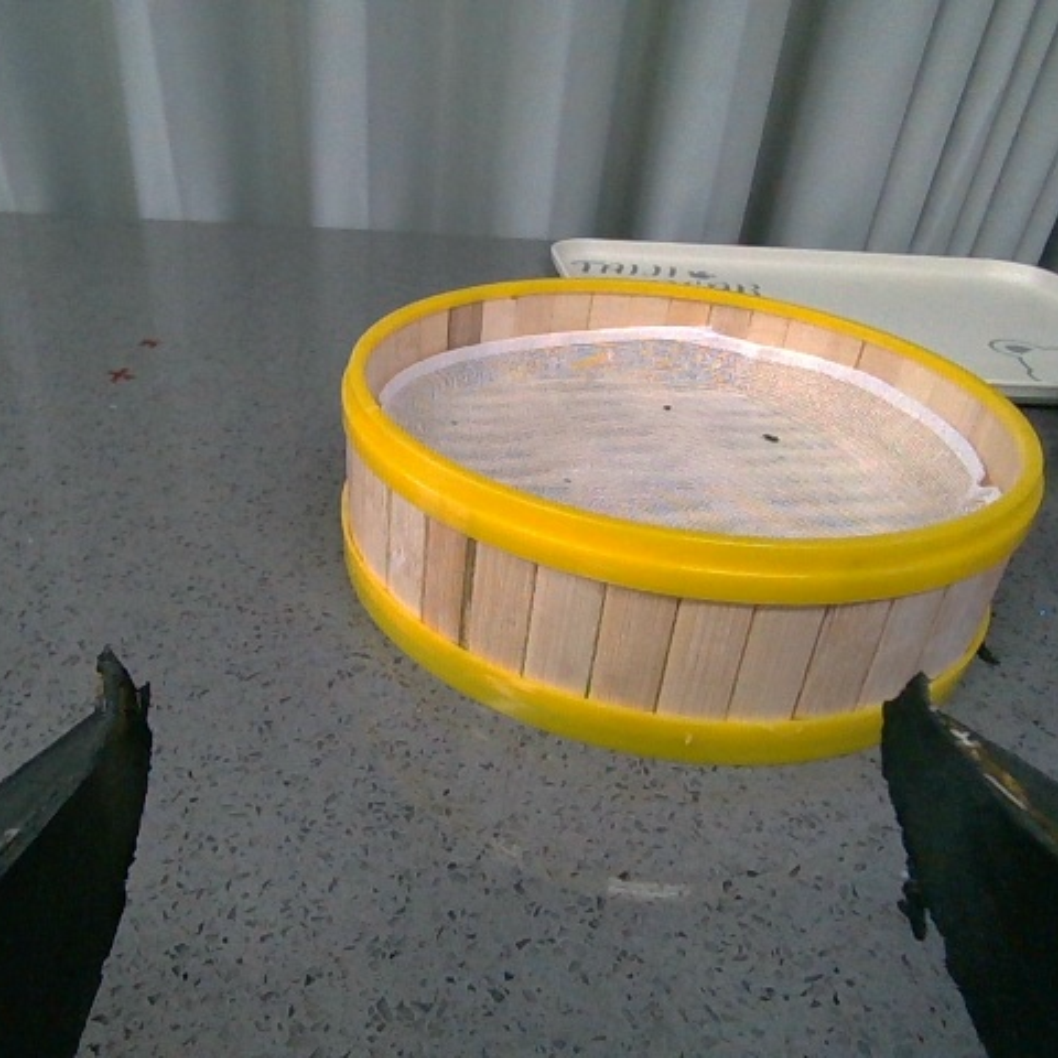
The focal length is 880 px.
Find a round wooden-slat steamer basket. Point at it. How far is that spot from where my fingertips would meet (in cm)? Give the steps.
Where the fingertips would meet: pixel (506, 727), depth ≈ 10.2 cm
Round wooden-slat steamer basket: pixel (638, 638), depth ≈ 21.5 cm
Forward = object depth − fingertip depth = 21.5 − 10.2 = 11.3 cm
Right of the fingertips ≈ 4.2 cm
Down from the fingertips ≈ 0.2 cm
Distance = √(forward² + right² + down²) = √(11.3² + 4.2² + 0.2²) = 12.1 cm
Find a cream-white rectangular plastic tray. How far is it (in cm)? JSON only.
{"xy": [1019, 325], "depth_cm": 60.0}
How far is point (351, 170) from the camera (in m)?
0.71
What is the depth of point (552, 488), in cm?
29.8
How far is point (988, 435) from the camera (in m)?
0.29
